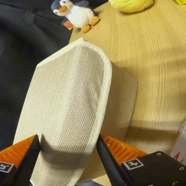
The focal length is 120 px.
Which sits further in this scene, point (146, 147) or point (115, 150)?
point (146, 147)

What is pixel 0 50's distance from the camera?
0.631m

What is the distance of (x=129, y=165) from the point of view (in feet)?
0.242

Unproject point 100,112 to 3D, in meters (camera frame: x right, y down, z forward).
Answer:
(0.009, 0.024, 0.132)

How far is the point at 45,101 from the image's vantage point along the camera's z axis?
6.33 inches

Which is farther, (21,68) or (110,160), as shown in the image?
(21,68)

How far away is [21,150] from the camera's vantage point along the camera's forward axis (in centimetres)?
9.1

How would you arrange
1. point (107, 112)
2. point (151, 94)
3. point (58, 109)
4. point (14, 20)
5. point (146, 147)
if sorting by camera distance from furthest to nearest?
point (14, 20), point (151, 94), point (146, 147), point (107, 112), point (58, 109)

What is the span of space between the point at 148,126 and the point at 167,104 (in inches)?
2.41

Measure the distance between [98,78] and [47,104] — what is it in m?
0.078

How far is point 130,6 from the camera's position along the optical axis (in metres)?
0.263

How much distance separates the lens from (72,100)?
12.2cm

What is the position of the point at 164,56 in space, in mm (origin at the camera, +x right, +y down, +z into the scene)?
(171, -89, 231)

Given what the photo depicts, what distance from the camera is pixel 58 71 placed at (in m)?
0.159

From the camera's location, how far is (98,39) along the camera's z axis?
0.424 metres

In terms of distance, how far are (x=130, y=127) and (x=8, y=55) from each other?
916 mm

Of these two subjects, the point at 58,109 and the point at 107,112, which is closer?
the point at 58,109

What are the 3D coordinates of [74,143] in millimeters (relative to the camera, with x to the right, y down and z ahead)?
(-17, 61, 116)

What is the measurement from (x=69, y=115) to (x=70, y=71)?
2.23 inches

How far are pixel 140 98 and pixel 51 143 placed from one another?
211 mm

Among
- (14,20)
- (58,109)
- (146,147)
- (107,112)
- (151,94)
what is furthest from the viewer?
(14,20)

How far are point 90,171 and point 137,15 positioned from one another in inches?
18.86

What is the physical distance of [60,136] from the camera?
11.3cm
